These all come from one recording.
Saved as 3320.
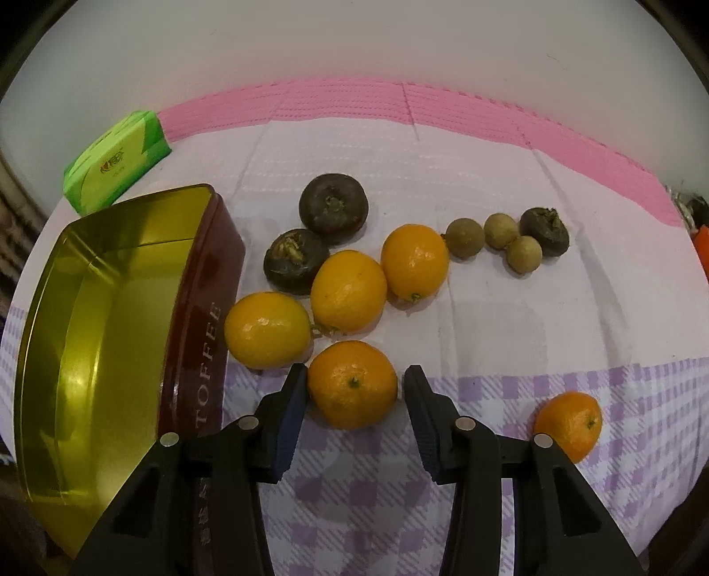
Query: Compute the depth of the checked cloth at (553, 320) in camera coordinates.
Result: Approximately 135 mm.
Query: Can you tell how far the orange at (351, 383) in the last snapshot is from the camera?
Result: It's roughly 94 mm from the lens.
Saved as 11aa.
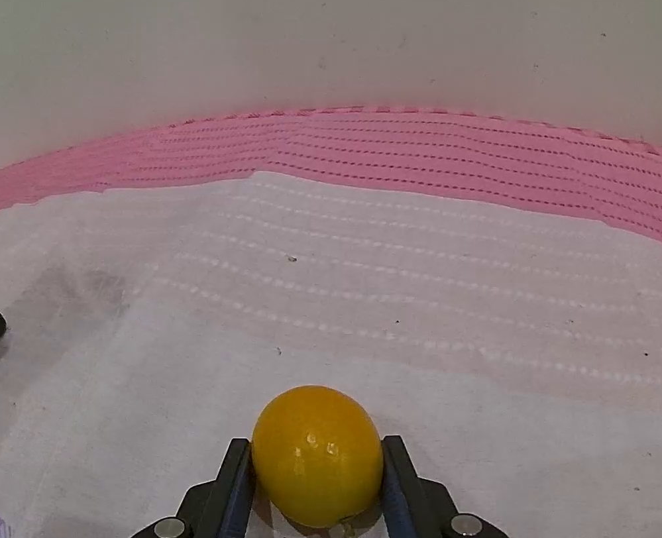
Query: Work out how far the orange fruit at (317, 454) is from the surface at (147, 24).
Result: I get 445 mm.
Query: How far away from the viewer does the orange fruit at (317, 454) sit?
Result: Estimated at 88 mm.
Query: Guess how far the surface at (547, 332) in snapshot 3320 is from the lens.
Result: About 132 mm from the camera.
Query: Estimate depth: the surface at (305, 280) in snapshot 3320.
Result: It's about 126 mm away.
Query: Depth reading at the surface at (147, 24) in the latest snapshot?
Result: About 347 mm from the camera.
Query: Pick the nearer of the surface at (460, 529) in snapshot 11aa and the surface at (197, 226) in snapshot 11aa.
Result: The nearer one is the surface at (460, 529) in snapshot 11aa.
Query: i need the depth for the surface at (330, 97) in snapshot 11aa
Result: 374 mm from the camera.
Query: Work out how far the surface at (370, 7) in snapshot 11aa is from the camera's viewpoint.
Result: The surface at (370, 7) in snapshot 11aa sits about 308 mm away.
